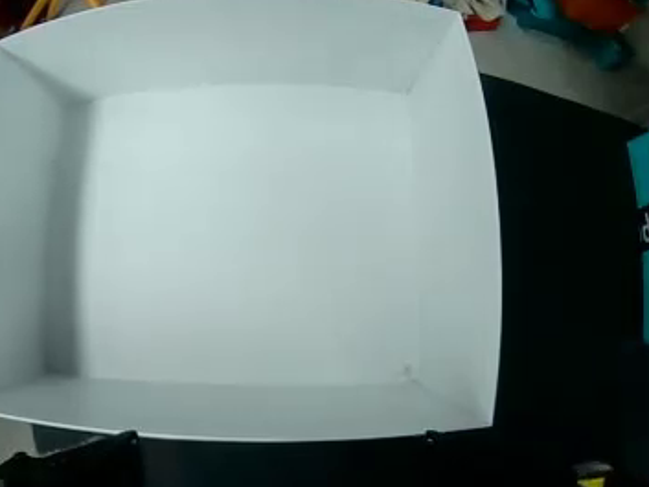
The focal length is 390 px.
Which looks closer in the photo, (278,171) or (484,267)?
(484,267)

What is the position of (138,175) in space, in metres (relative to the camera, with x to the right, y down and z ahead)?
(-0.173, -0.070, 0.337)

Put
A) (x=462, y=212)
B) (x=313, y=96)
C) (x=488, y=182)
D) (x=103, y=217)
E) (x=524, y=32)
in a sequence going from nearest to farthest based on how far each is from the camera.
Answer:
(x=488, y=182) → (x=462, y=212) → (x=103, y=217) → (x=313, y=96) → (x=524, y=32)

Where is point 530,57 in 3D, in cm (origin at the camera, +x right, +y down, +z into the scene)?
(87.9, -81.1, 134.5)

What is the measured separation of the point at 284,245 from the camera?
1.130 ft

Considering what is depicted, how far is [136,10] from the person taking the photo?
224 mm

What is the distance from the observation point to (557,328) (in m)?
0.372

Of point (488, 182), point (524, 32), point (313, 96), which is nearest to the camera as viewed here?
point (488, 182)

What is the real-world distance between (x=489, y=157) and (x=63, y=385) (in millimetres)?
377

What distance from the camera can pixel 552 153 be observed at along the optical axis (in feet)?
1.322

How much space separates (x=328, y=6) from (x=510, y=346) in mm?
351

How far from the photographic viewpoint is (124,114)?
1.128 feet

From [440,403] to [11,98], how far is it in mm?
434

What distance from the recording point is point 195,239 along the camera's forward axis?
1.100 feet

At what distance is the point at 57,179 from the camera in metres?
0.326

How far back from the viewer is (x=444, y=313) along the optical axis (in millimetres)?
291

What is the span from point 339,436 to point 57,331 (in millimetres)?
290

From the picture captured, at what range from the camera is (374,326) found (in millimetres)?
344

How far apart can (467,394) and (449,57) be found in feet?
0.816

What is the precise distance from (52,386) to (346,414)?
0.249m

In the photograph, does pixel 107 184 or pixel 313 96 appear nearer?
pixel 107 184

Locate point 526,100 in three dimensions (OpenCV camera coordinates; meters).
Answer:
(0.249, -0.183, 0.410)

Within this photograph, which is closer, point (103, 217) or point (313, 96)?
point (103, 217)
